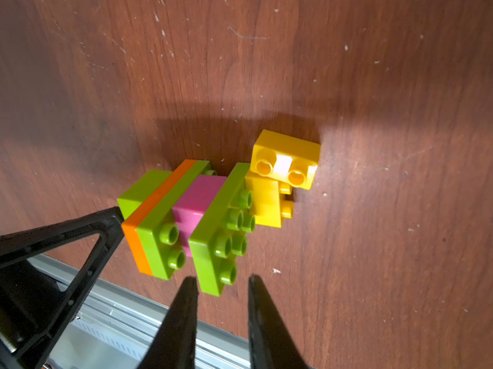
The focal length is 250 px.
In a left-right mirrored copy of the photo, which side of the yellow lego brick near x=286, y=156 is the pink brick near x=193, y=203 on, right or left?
Right
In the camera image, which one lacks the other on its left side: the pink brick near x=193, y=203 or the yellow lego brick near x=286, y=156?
The pink brick
